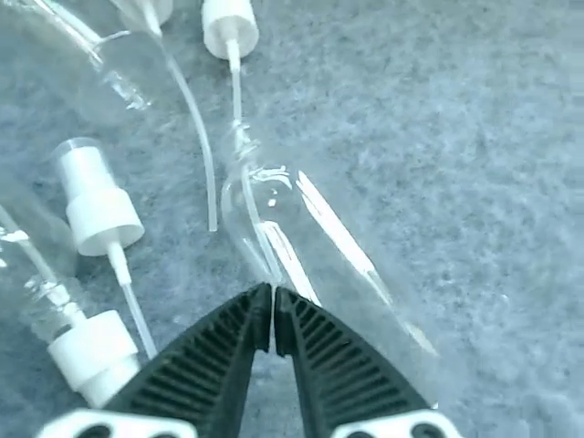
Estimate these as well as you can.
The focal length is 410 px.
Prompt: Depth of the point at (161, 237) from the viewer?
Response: ~158 mm

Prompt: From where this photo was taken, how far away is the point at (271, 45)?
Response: ~187 mm

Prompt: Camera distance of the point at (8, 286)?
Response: ~153 mm

